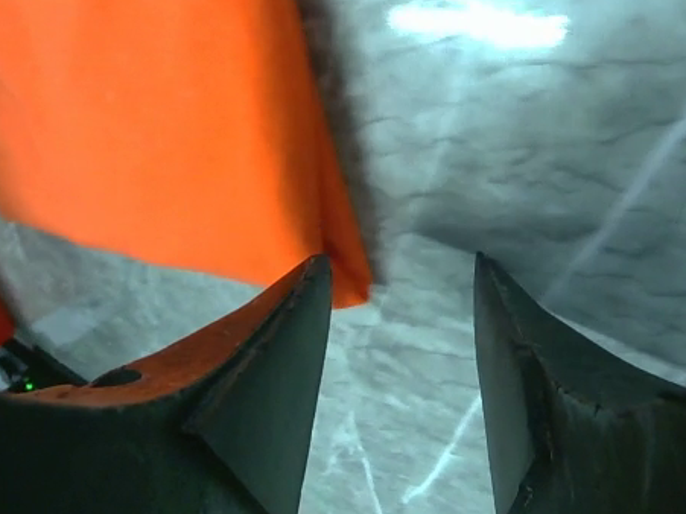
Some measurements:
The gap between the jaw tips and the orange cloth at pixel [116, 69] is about 0.104 m.
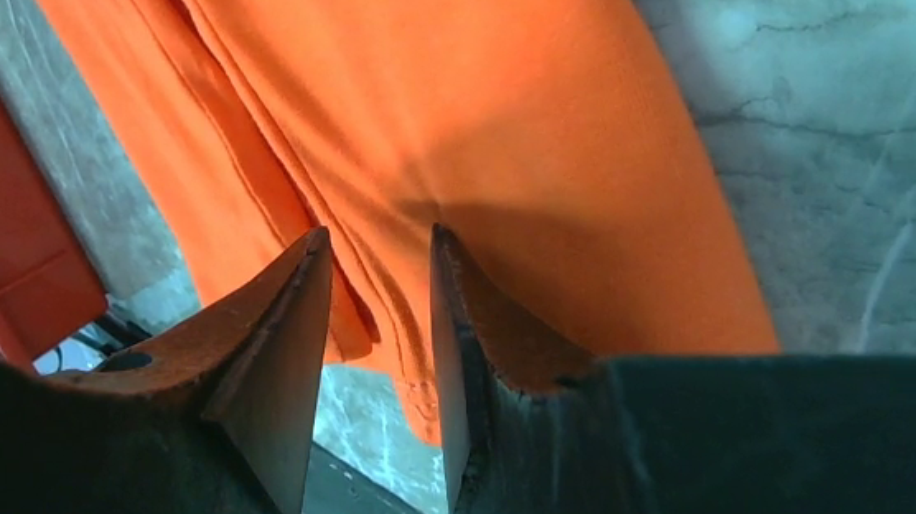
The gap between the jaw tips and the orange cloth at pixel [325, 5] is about 0.055 m.
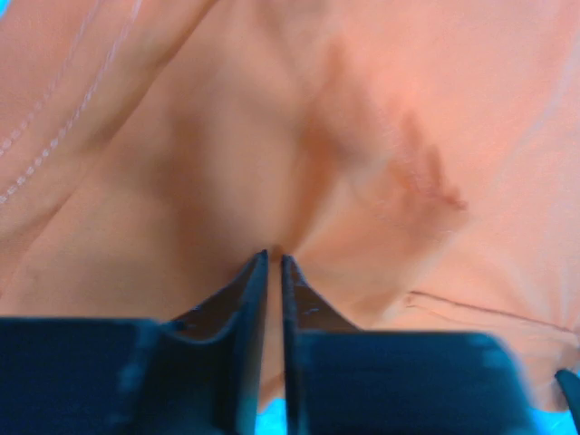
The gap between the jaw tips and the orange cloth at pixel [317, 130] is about 0.057 m.
